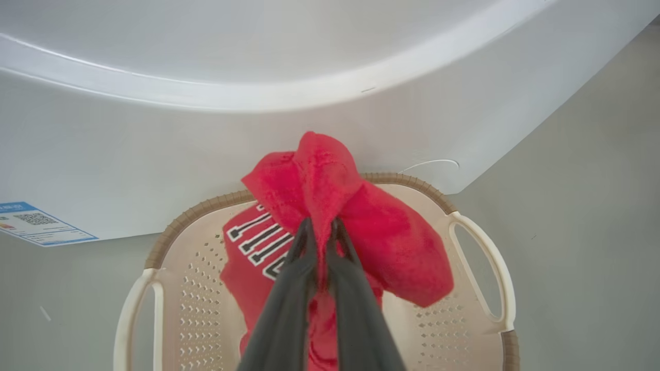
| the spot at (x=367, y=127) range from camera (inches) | 9.6 |
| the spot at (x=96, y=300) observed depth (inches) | 12.0 |
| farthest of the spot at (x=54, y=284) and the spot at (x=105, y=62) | spot at (x=54, y=284) |
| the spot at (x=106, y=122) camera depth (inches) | 6.8 |
